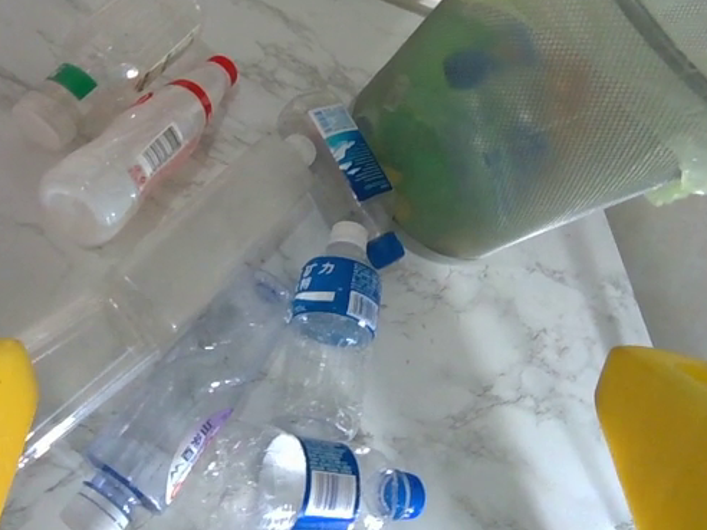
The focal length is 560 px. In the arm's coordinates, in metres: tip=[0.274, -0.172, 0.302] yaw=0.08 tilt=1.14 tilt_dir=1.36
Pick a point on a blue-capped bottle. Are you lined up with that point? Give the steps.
Blue-capped bottle: at (355, 191)
Where the gripper would land if lowered vertically: (37, 475)
Gap right in the picture ≈ 0.182 m
Gap up in the picture ≈ 0.215 m
Picture right, in the arm's axes = (cos(yaw), sin(yaw)) = (cos(0.08), sin(0.08)) = (0.997, 0.080)
Picture up, in the arm's axes = (-sin(yaw), cos(yaw)) = (-0.080, 0.997)
Move = gap right × picture right + gap up × picture up = 0.182 × (0.997, 0.080) + 0.215 × (-0.080, 0.997) = (0.164, 0.229) m
Target = tip + move = (0.274, -0.172) + (0.164, 0.229) = (0.438, 0.057) m
Distance to move = √(0.164² + 0.229²) = 0.282 m
Lined up (within 0.02 m)? 0.282 ≥ 0.02, so no
